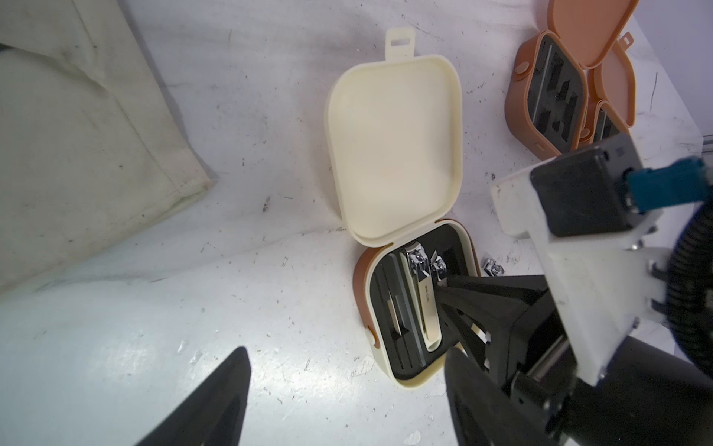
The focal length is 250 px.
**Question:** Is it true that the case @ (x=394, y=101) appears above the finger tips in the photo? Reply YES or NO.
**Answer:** YES

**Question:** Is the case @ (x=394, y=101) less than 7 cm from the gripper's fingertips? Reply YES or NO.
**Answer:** NO

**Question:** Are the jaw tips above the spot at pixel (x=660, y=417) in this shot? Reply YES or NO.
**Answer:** YES

